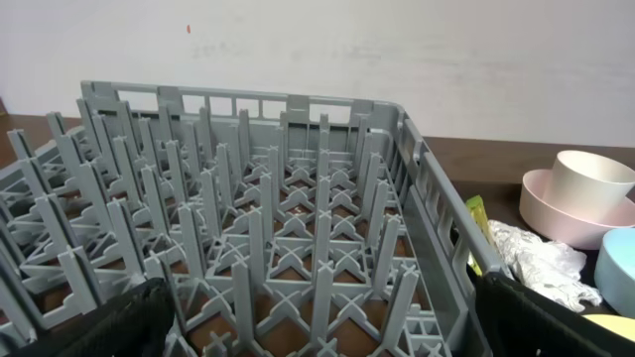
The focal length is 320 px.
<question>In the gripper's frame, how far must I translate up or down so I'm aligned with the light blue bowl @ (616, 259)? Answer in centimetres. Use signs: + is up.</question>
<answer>-11.3</answer>
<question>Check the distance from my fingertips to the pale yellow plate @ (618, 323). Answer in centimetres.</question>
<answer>31.0</answer>
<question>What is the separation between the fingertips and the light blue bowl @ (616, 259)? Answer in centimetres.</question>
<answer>32.1</answer>
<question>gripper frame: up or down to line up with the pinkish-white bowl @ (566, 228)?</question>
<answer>down</answer>
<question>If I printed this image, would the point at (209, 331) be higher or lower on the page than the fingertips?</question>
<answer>lower</answer>
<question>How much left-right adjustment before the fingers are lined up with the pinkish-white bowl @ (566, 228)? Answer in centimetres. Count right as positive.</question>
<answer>+27.2</answer>
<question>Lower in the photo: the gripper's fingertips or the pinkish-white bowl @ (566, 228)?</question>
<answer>the gripper's fingertips</answer>
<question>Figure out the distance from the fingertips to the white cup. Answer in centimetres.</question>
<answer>36.6</answer>
